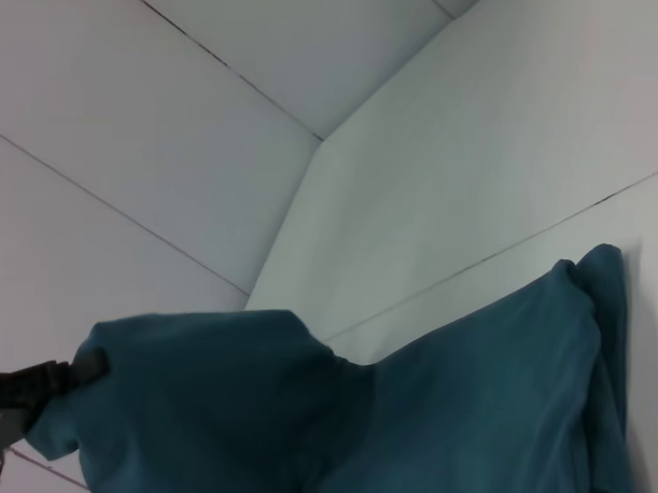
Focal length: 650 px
the spot at pixel (325,75)-the spot at pixel (488,446) closer to camera: spot at pixel (488,446)
camera-to-spot at pixel (415,66) distance (meters): 1.083
the shirt near (475,405) observed depth (meters): 0.439
the spot at pixel (456,452) camera range (meters): 0.422
the spot at pixel (235,177) depth (from camera) (meters): 1.180
estimated depth of the spot at pixel (559,291) (meters): 0.431
